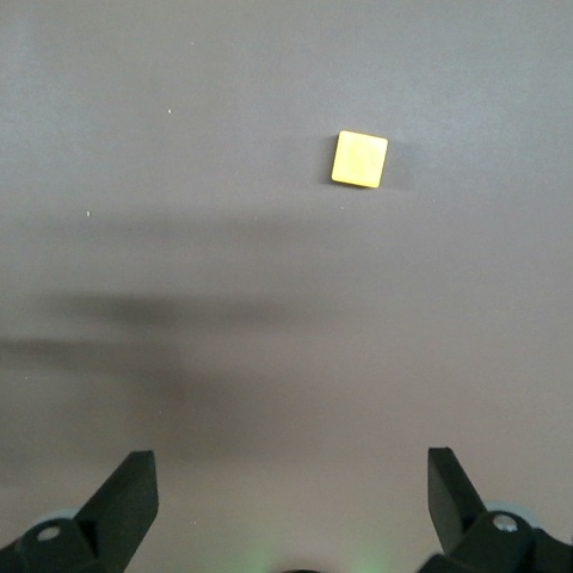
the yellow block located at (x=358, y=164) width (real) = 0.048 meters.
